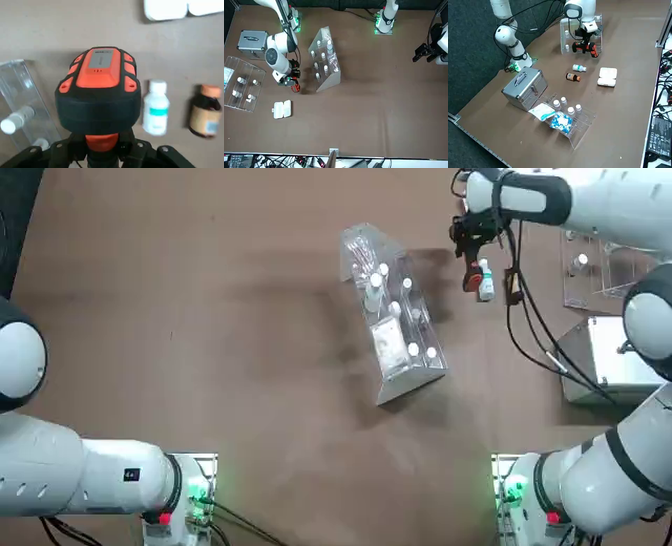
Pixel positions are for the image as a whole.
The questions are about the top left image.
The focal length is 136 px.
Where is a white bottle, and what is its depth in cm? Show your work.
Pixel: (156, 108)
Edge pixels: (152, 135), (158, 81)
Apparent span = √((158 - 152)² + (135 - 81)²) = 54 px
True span ≈ 10.2 cm
Distance from the camera = focal length · true span / apparent span = 136 · 10.2 / 54 = 25.7 cm
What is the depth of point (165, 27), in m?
0.239
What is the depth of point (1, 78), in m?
0.271
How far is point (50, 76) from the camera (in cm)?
26.8
